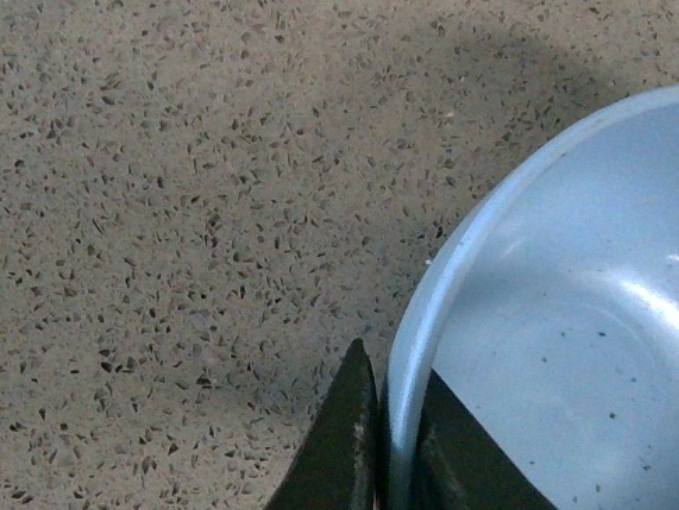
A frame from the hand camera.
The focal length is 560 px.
Estimate the distance from the camera to pixel (443,80). I need it in centimeters. 15.8 centimetres
depth of pixel (358,320)
I need it in centimeters. 14.4 centimetres
Order pixel (407,127) and pixel (95,391) by distance to the camera: which is closest? Pixel (95,391)
So how far away from us is pixel (284,133) in this picture, in centimeters? 14.7 centimetres
In three-dimensional space, how far apart are pixel (292,108) and pixel (358,320), in centimeters? 5.9 centimetres
Does pixel (197,249) lie beyond 7.2 centimetres of the camera? Reply YES or NO. YES
What distance separates pixel (292,108) from the camera, in centimeters? 14.8 centimetres
